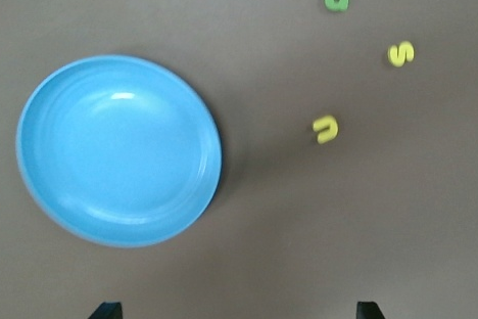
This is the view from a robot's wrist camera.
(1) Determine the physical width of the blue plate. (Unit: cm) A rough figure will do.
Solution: 20
